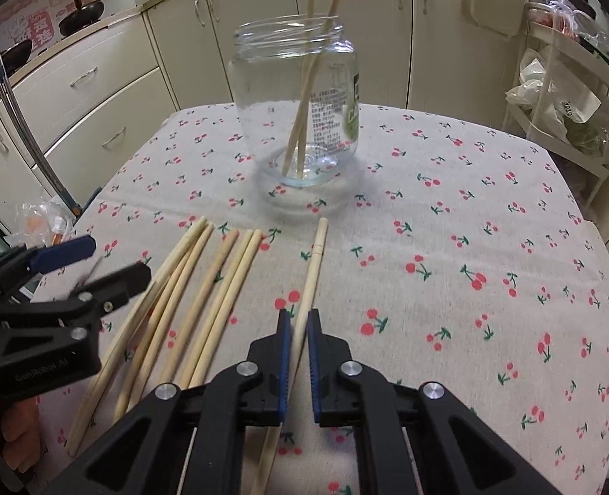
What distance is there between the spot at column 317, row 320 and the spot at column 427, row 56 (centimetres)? The Euclidean distance from the spot at column 317, row 320 to the spot at column 427, row 56 measures 87.9 centimetres.
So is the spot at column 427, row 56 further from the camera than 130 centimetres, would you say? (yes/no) No
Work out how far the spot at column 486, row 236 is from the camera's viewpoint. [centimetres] The distance between the lens and the spot at column 486, row 236 is 14.7 centimetres.
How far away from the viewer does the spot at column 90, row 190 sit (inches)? Measured from the camera, the spot at column 90, row 190 is 32.5 inches away.
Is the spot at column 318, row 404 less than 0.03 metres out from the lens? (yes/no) No
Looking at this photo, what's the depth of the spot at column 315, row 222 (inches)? In this image, the depth of the spot at column 315, row 222 is roughly 6.7 inches.
